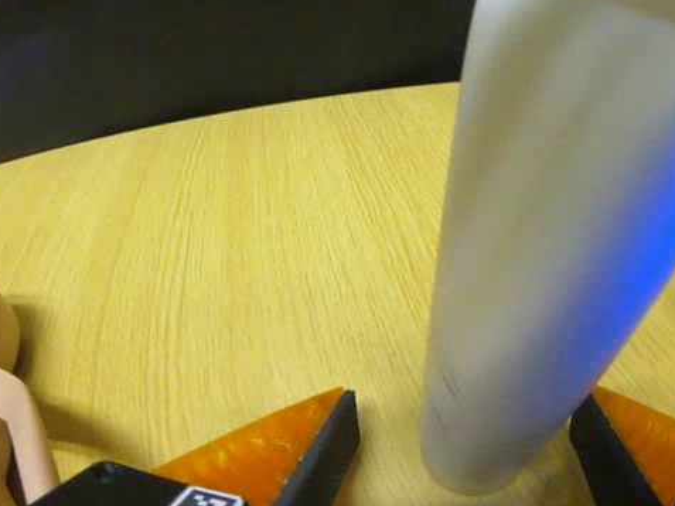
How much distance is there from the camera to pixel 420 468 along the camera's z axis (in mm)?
142

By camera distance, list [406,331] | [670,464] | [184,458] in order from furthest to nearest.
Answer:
[406,331]
[184,458]
[670,464]

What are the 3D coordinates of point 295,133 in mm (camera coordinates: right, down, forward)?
(-38, -109, 362)

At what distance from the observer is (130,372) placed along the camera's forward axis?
189mm

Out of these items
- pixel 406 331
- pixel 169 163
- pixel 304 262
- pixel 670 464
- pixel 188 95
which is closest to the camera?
pixel 670 464

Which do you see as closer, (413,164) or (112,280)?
(112,280)

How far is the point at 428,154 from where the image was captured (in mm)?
314

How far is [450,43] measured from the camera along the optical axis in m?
0.398

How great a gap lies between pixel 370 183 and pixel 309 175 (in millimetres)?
44

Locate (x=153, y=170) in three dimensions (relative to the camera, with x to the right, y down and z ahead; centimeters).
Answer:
(-15.1, -6.8, 33.7)

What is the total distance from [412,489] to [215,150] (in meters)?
0.306

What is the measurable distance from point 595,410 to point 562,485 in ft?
0.133

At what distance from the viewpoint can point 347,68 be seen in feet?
1.334

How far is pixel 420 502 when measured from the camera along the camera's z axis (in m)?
0.131

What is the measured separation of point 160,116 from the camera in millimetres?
405

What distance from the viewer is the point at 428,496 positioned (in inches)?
5.23

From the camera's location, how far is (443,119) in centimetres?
36.0

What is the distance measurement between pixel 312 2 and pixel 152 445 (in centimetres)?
38.5

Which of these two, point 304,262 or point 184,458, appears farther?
point 304,262

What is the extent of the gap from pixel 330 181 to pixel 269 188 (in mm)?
41

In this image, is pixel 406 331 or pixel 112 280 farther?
pixel 112 280

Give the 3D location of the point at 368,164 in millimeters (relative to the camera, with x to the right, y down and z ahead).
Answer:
(20, -70, 310)

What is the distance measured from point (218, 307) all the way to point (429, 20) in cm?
35.1
